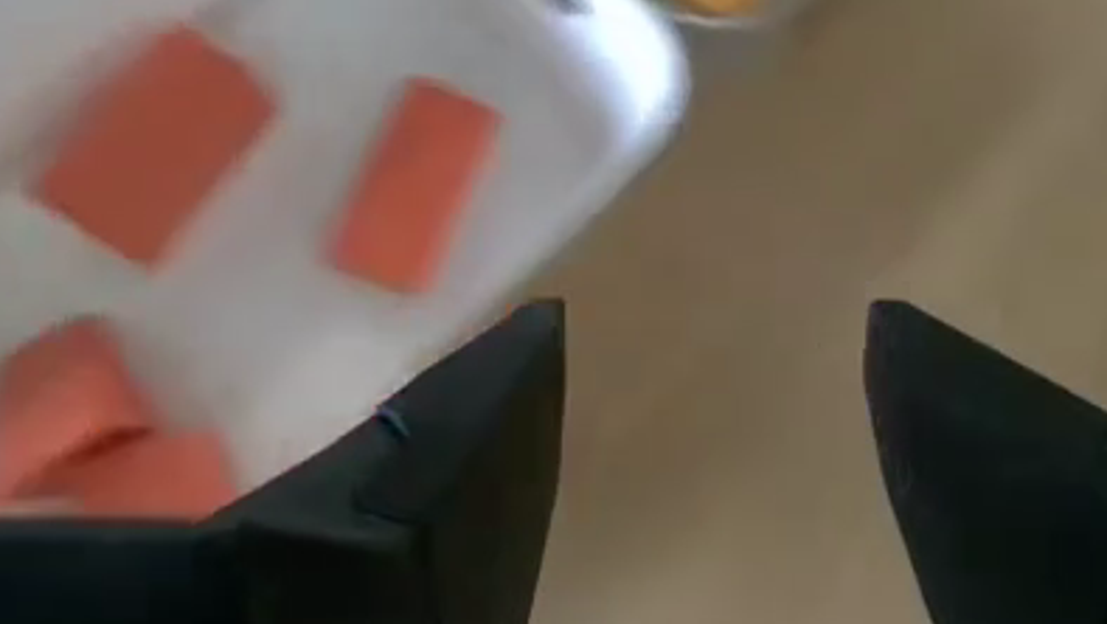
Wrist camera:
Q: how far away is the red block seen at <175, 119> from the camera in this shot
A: 25.8cm
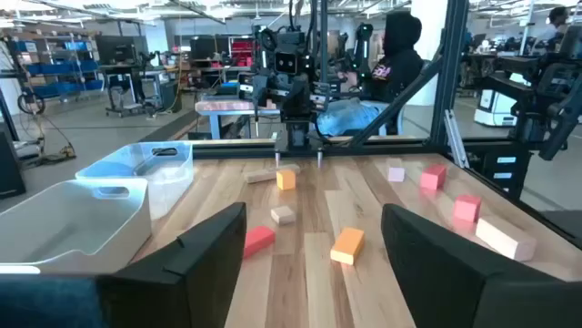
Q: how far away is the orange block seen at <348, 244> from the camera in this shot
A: 38.0cm
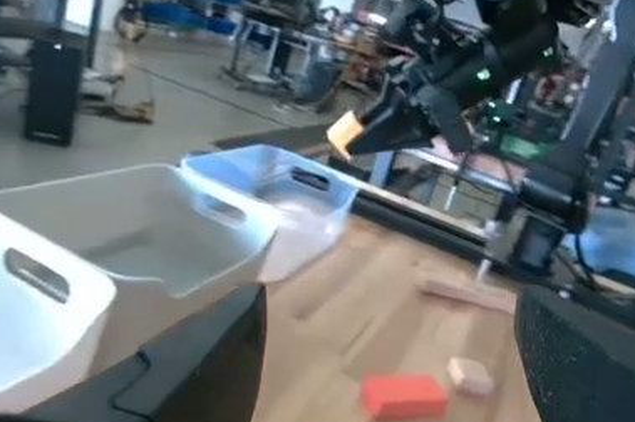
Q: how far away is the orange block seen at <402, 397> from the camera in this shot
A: 39.0cm
